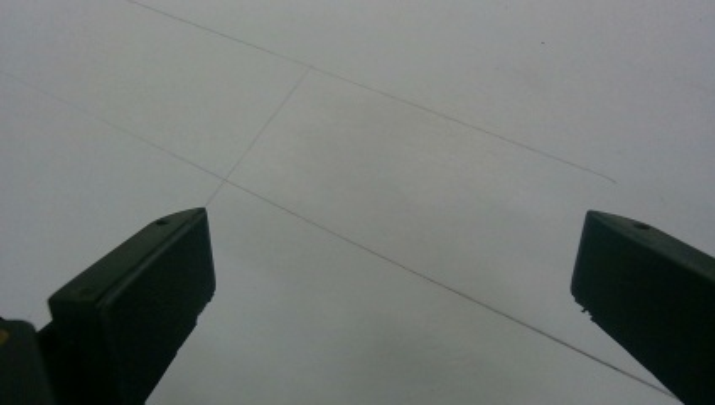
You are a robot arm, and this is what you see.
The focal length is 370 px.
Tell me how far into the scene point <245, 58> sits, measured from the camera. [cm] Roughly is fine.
About 24 cm.
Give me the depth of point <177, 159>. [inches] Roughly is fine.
About 8 in.
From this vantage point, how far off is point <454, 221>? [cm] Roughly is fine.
About 19 cm.
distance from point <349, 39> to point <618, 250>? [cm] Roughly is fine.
About 22 cm.
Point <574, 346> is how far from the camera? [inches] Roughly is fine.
About 6 in.
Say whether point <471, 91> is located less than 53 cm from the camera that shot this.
Yes.
